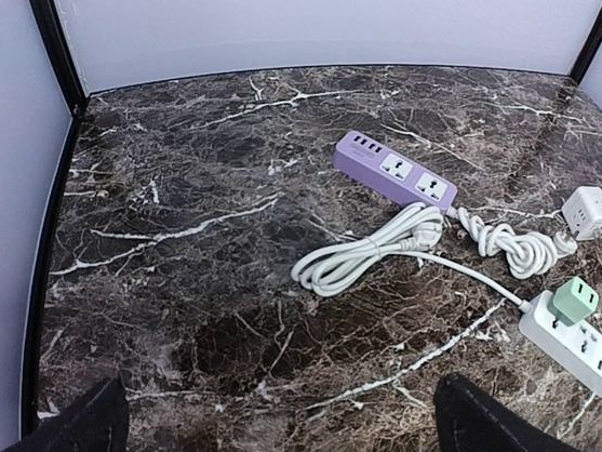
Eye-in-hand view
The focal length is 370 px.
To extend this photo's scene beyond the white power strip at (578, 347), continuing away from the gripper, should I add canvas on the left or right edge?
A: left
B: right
B
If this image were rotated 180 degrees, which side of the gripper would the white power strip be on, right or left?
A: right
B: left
B
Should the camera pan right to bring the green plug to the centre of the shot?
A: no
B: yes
B
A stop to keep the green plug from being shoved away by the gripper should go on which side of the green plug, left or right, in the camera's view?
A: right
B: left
A
